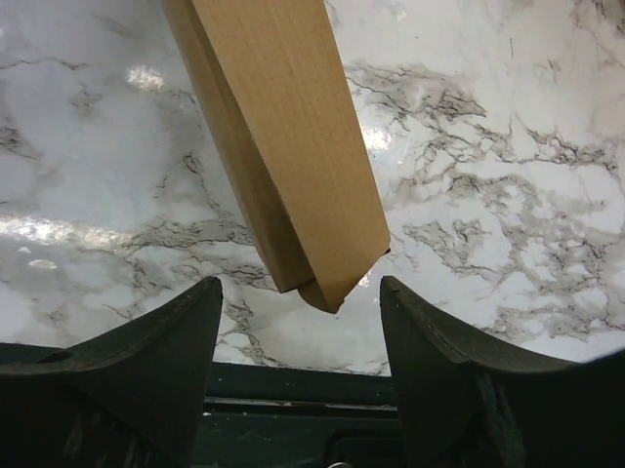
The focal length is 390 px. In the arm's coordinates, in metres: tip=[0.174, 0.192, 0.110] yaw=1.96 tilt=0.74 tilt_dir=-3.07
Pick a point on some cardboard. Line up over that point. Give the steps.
Cardboard: pixel (264, 60)
Where the gripper would land: (299, 286)
Gap right in the picture ≈ -0.013 m
Gap up in the picture ≈ 0.078 m
Picture right, in the arm's axes = (cos(yaw), sin(yaw)) = (cos(1.96), sin(1.96)) = (-0.379, 0.925)
Picture up, in the arm's axes = (-sin(yaw), cos(yaw)) = (-0.925, -0.379)
Move = gap right * picture right + gap up * picture up = -0.013 * (-0.379, 0.925) + 0.078 * (-0.925, -0.379) = (-0.067, -0.042) m
Target = tip + move = (0.174, 0.192) + (-0.067, -0.042) = (0.107, 0.150) m
Distance to move = sqrt((-0.067)^2 + (-0.042)^2) = 0.079 m
Lined up before moving (within 0.02 m)? 0.079 >= 0.02, so no
